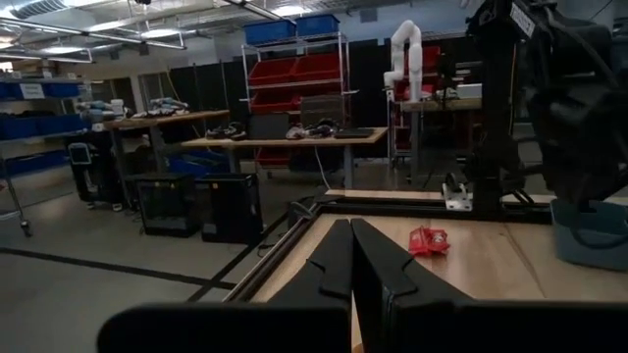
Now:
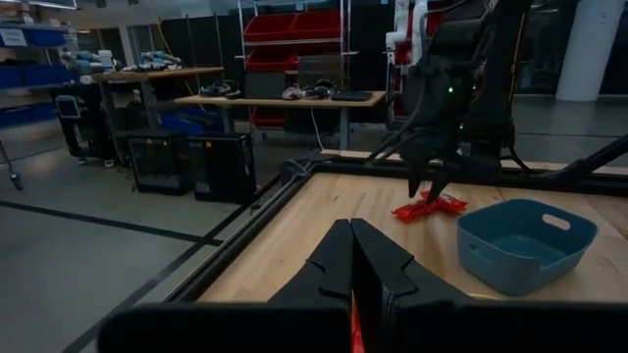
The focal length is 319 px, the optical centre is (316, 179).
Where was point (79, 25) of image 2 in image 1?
[94, 76]
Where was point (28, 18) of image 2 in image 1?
[47, 73]
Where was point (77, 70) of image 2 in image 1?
[90, 118]
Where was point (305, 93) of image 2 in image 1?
[309, 132]
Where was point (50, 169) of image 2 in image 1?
[60, 214]
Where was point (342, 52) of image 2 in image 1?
[343, 91]
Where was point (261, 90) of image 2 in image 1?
[266, 131]
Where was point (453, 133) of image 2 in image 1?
moved
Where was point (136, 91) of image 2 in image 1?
[146, 136]
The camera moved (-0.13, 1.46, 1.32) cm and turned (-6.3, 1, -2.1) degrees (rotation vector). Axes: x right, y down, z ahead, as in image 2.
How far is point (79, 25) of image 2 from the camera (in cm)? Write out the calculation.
Match in image 1: (94, 76)
Lens distortion: small
Without the rotation = (94, 76) rotated by (6.3, -1, 2.1) degrees = (80, 25)
Disparity in x = 80 - 79 = 1 px, too small to triangulate
Depth ≈ 485.2 cm
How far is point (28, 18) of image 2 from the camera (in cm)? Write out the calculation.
Match in image 1: (47, 73)
Lens distortion: small
Without the rotation = (47, 73) rotated by (6.3, -1, 2.1) degrees = (29, 20)
Disparity in y = 20 - 18 = 2 px, too small to triangulate
Depth ≈ 465.1 cm
